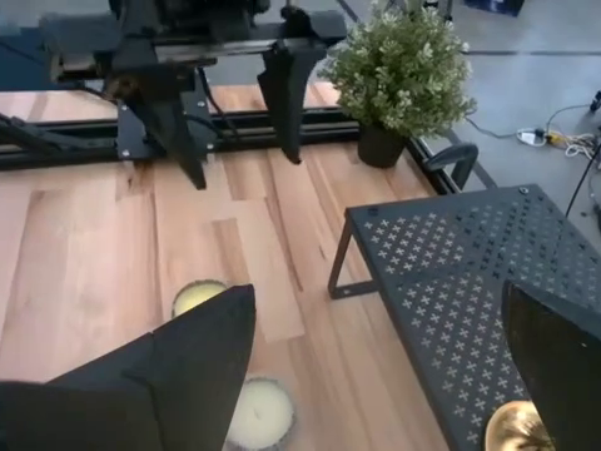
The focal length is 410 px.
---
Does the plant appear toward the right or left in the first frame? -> right
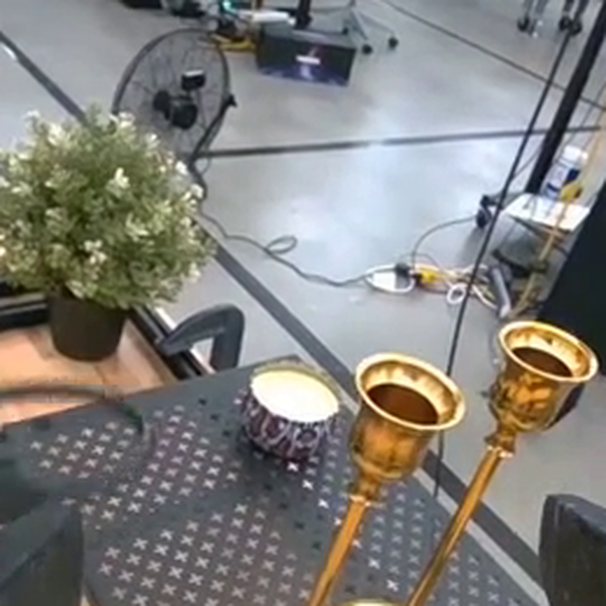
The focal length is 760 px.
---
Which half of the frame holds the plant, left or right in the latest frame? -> left
